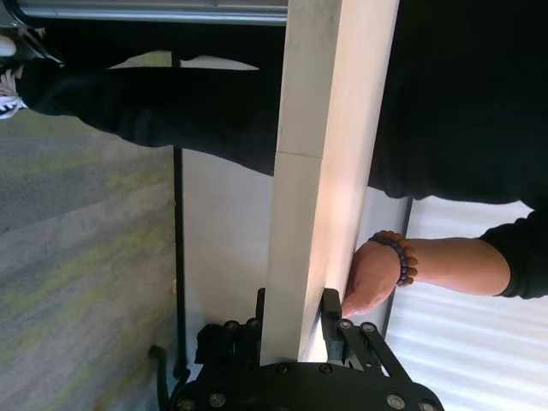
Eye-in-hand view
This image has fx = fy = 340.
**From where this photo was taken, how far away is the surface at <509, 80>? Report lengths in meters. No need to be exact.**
0.40 m.

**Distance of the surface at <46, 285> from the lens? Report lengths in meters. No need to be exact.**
0.95 m.

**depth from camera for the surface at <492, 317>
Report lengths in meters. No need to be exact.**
1.31 m.

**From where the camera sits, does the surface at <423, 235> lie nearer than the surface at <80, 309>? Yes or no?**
No.

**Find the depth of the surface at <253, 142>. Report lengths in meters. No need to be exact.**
0.59 m.

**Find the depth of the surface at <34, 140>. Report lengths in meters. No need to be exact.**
0.86 m.

